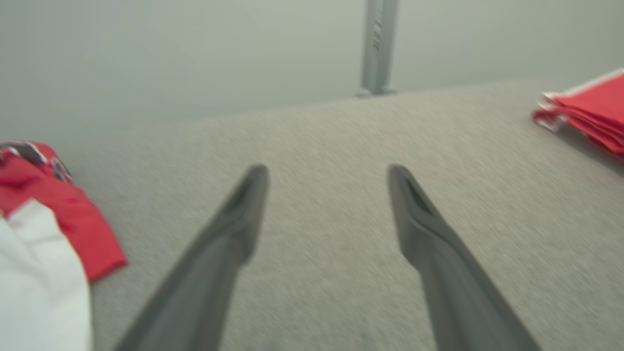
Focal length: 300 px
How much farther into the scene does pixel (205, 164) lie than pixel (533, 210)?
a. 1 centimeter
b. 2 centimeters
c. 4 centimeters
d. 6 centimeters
d. 6 centimeters
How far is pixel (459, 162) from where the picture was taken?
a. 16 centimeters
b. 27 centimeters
b. 27 centimeters
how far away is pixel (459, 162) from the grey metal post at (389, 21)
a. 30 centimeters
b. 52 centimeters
b. 52 centimeters
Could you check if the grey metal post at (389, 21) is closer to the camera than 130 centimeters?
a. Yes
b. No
a. Yes
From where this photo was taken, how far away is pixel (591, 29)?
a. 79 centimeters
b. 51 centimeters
a. 79 centimeters
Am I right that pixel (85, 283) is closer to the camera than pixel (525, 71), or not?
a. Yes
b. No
a. Yes
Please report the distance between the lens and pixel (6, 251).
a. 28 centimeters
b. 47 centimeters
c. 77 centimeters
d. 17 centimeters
d. 17 centimeters
